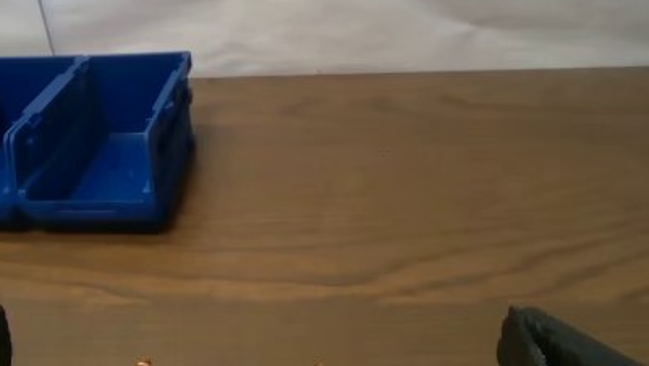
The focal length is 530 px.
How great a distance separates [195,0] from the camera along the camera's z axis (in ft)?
1.757

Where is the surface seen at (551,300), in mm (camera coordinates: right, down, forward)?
(132, 69, 337)

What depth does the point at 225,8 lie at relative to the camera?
0.542 metres

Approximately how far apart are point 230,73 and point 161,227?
0.262 meters

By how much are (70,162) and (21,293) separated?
0.386 feet

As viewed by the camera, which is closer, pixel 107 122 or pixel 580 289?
pixel 580 289

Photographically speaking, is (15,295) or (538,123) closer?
(15,295)

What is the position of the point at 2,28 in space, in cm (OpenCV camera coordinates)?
(-35.8, -17.2, 54.0)

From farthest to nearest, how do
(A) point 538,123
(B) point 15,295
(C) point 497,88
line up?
(C) point 497,88
(A) point 538,123
(B) point 15,295

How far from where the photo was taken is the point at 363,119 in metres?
0.522

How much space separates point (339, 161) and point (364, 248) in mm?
109

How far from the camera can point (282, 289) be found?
1.101 ft

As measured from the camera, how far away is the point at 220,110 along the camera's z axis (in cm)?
53.2

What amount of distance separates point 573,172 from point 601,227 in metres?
0.068

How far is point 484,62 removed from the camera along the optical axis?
23.72 inches

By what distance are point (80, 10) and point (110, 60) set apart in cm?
14.4

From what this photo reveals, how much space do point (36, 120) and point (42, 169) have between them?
0.035 metres

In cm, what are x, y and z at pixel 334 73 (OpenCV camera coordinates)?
(1.0, -12.4, 60.1)

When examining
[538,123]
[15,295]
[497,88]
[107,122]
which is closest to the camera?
[15,295]

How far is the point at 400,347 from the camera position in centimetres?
30.4

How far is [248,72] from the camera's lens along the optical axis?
0.588 metres

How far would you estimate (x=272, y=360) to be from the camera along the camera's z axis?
0.962ft

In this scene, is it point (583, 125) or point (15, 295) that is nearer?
point (15, 295)
